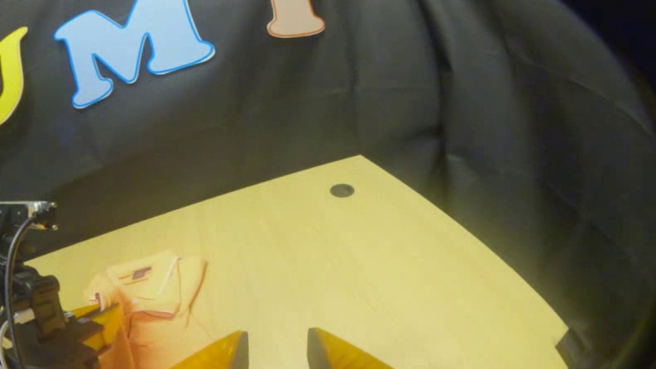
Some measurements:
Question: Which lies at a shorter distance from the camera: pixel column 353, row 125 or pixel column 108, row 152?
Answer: pixel column 108, row 152

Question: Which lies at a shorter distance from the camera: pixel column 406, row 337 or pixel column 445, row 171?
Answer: pixel column 406, row 337

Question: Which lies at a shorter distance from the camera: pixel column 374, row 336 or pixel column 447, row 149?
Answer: pixel column 374, row 336

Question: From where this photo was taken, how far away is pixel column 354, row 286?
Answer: 0.352m

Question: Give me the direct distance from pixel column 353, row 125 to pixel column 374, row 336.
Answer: 0.566m

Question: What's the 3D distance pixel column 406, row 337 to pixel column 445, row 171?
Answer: 0.589m

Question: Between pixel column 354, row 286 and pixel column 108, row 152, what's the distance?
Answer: 0.604m

